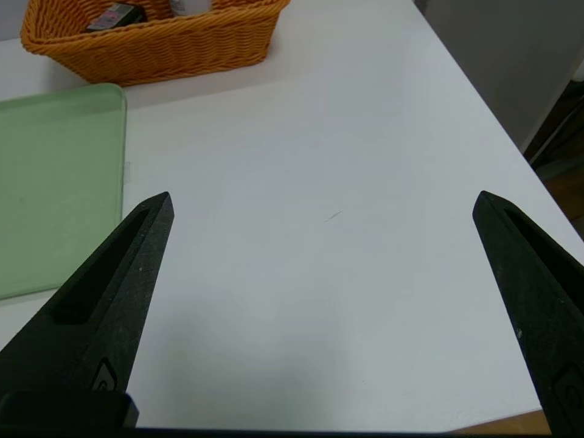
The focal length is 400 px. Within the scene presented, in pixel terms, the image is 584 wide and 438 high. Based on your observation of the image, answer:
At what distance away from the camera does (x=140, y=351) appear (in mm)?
304

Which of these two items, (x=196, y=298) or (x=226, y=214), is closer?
(x=196, y=298)

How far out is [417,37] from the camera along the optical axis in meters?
0.51

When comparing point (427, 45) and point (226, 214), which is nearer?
point (226, 214)

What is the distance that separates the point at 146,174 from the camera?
40.6 cm

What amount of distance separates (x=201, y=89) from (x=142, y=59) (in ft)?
0.24

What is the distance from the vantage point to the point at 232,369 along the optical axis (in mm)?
293

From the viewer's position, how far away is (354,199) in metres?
0.37

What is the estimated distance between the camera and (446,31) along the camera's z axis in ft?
2.68

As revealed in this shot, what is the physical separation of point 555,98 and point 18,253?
974 mm

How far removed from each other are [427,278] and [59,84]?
49.5 cm

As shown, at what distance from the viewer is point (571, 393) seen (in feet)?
0.24

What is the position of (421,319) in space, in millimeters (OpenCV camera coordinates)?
(101, 78, 307)

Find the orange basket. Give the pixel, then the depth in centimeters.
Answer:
[157,42], 42.7 centimeters

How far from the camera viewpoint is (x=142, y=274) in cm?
9.4

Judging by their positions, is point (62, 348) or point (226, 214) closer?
point (62, 348)

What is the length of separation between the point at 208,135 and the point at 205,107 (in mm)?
47

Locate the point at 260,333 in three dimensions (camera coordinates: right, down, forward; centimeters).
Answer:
(-2.5, 9.0, 30.7)
